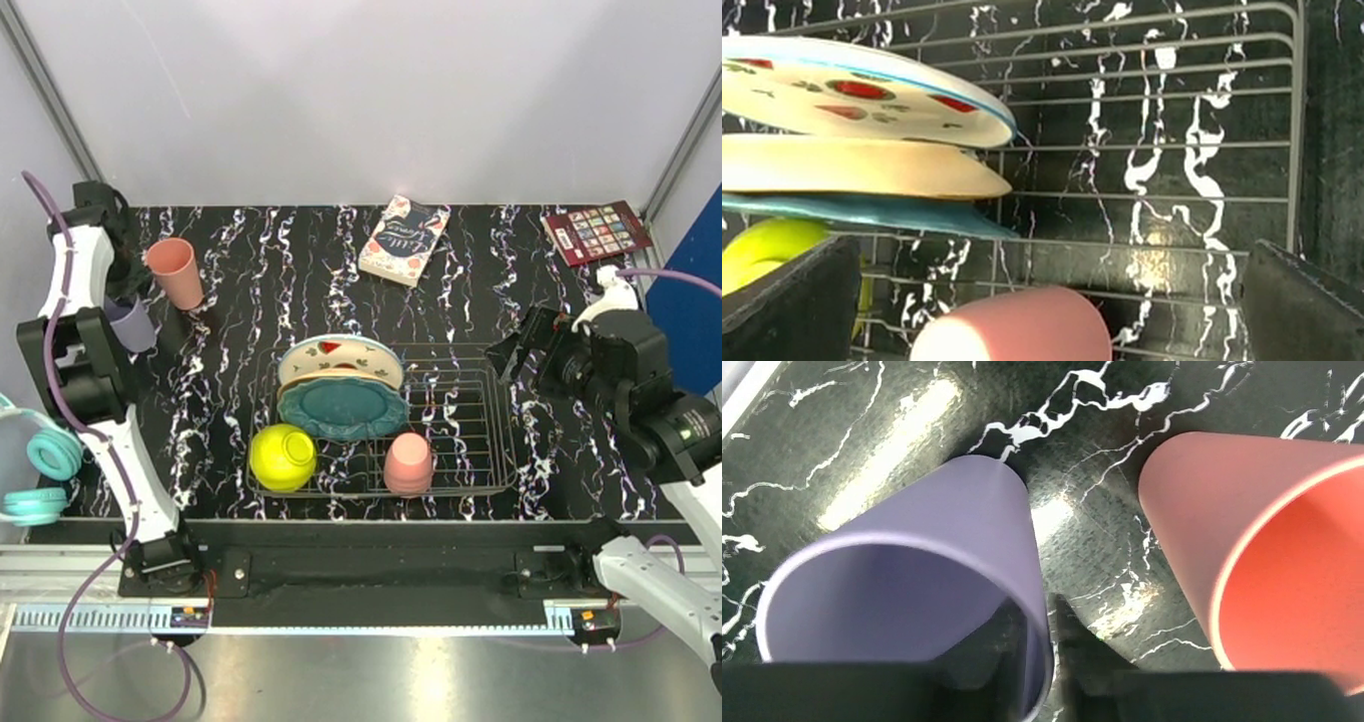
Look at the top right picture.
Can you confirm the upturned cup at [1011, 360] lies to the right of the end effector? no
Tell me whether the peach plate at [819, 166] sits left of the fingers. yes
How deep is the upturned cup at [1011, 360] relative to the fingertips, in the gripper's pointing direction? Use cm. 5.8 centimetres
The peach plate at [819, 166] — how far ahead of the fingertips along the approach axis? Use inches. 4.9 inches
